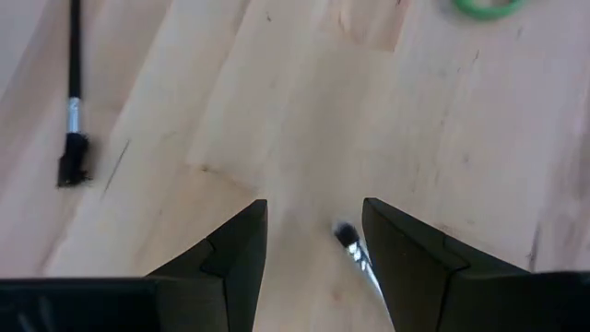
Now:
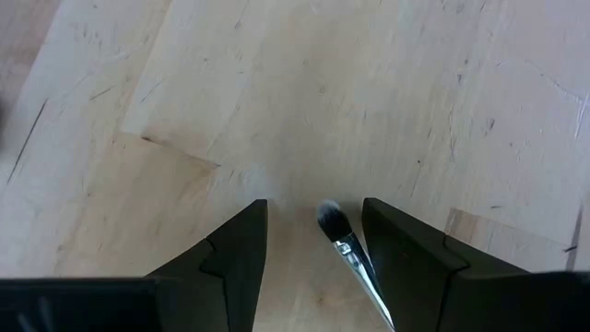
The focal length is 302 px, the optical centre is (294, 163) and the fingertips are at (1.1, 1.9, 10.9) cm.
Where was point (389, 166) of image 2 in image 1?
[389, 193]
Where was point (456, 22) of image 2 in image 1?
[440, 83]
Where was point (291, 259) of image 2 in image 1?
[311, 266]
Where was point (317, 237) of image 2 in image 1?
[333, 246]
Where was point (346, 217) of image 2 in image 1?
[355, 227]
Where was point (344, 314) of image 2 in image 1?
[354, 312]
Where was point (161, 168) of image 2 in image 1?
[214, 191]
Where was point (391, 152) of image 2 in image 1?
[390, 182]
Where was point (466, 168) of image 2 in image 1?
[448, 193]
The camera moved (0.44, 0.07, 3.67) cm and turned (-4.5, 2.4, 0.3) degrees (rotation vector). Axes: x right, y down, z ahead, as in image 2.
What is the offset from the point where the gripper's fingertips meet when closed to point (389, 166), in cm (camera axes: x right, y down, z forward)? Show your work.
Same point in image 1: (389, 193)
Lens distortion: small
Without the rotation = (389, 193) rotated by (4.5, -2.4, -0.3) degrees = (375, 169)
Shift in x = 375 - 389 = -14 px
Pixels from centre = 375 - 294 = 81 px
Depth = (focal length · move right - pixels from centre · move ahead) / shift = (302 · 0.44 - 81 · 3.67) / (-14) = (132.88 - 297.27) / (-14) = -164.39 / (-14) = 11.7 cm
Right of the camera = (x - centre x) · depth / focal length = (389 - 294) · 11.7 / 302 = 3.7 cm
Down from the camera = (y - centre y) · depth / focal length = (166 - 163) · 11.7 / 302 = 0.1 cm
From the fingertips = (right, down, depth) - fingertips = (3.7, 0.1, 11.7) - (1.1, 1.9, 10.9) = (2.6, -1.8, 0.8) cm
Between the fingers? maybe
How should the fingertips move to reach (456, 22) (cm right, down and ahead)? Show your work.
Same point in image 1: (440, 83)
Lens distortion: small
Without the rotation = (440, 83) rotated by (4.5, -2.4, -0.3) degrees = (428, 58)
Shift in y = 58 - 22 = 36 px
Pixels from centre = 58 - 163 = -105 px
Depth = (focal length · move down - pixels from centre · move ahead) / shift = (302 · 0.07 - (-105) · 3.67) / 36 = (21.14 - (-385.35)) / 36 = 406.49 / 36 = 11.3 cm
Right of the camera = (x - centre x) · depth / focal length = (456 - 294) · 11.3 / 302 = 6.1 cm
Down from the camera = (y - centre y) · depth / focal length = (22 - 163) · 11.3 / 302 = -5.3 cm
From the fingertips = (right, down, depth) - fingertips = (6.1, -5.3, 11.3) - (1.1, 1.9, 10.9) = (5.0, -7.2, 0.4) cm
Between the fingers? no
